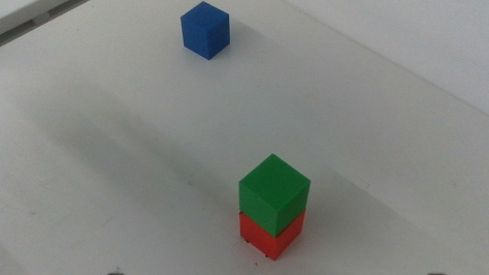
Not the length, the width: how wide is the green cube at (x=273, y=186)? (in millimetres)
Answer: 65 millimetres.
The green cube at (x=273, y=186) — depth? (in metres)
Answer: 0.432 metres.
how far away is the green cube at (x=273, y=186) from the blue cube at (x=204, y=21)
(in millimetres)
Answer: 323 millimetres.
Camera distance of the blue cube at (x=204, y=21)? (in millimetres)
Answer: 645 millimetres.
